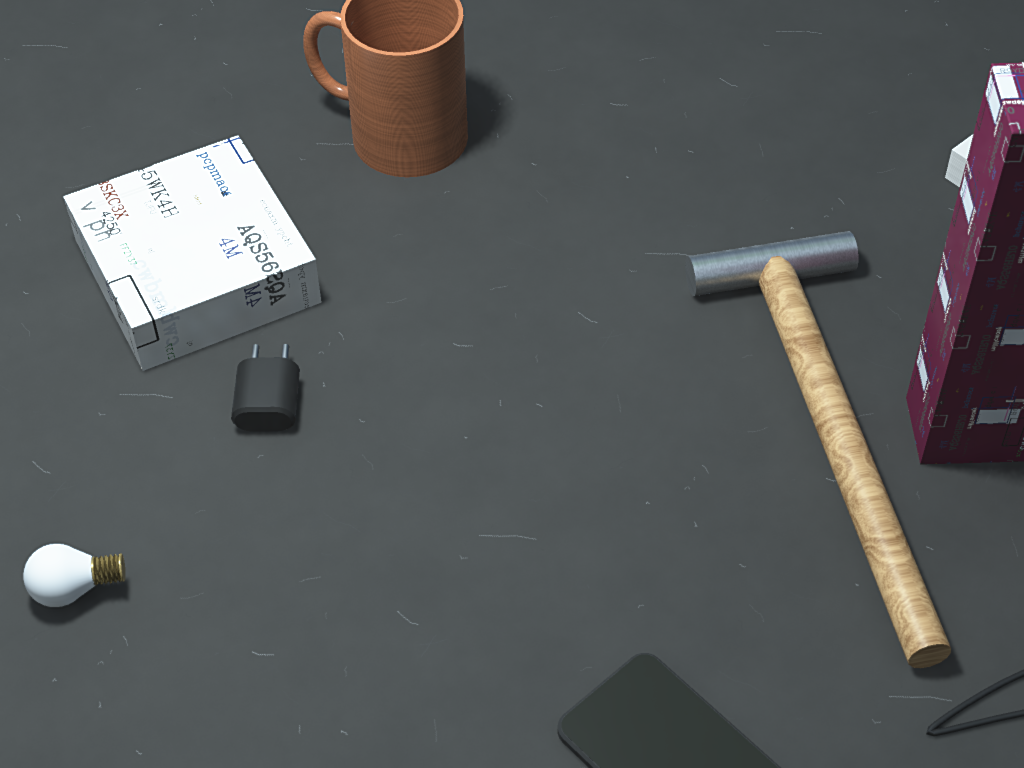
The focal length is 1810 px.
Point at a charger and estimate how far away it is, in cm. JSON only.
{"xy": [265, 392], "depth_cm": 111.0}
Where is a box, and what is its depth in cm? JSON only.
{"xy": [193, 251], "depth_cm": 115.9}
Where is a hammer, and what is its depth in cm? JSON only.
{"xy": [833, 417], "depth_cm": 109.2}
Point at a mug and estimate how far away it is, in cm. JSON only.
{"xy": [401, 88], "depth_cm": 119.8}
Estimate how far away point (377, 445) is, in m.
1.113
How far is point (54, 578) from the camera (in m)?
1.016
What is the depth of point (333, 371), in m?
1.151
